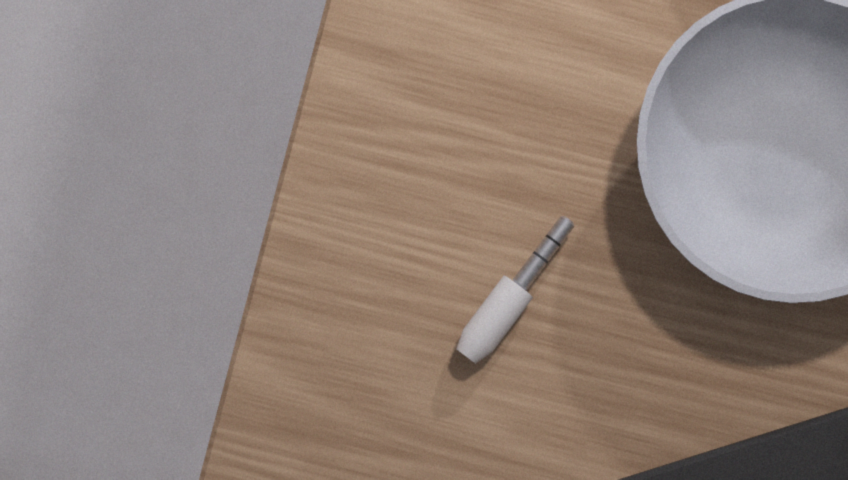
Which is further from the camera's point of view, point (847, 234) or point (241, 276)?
point (241, 276)

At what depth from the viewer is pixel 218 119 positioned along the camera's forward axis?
61.65 inches

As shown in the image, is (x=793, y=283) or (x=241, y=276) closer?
(x=793, y=283)

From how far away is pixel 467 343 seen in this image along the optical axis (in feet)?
2.490

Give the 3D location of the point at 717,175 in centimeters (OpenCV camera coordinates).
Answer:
(10.6, -2.3, 77.0)

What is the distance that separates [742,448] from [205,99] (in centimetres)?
87.2

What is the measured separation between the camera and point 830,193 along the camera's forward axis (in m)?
0.769

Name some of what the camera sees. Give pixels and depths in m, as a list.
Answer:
- plug (509, 298): 0.758 m

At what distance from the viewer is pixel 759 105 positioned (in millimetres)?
771

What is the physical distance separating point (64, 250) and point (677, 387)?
0.868 metres

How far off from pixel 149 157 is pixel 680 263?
0.848 m

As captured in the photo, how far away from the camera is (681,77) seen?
0.757 m

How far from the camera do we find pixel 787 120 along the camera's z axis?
0.771 metres

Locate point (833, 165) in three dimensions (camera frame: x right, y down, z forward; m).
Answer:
(0.147, -0.027, 0.770)

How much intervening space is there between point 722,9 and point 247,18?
0.861 meters

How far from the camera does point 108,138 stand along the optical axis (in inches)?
61.63

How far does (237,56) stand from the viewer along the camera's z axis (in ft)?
5.146
